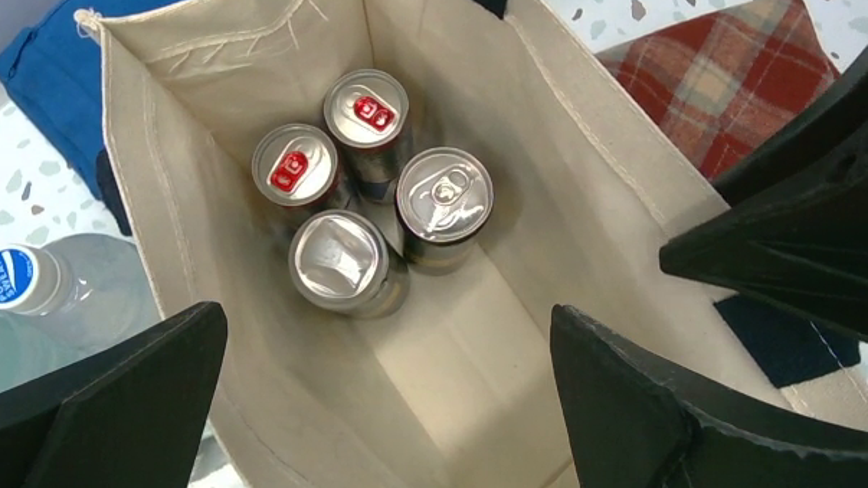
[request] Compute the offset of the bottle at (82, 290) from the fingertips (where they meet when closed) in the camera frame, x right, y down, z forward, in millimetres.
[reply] -158, 10, 129
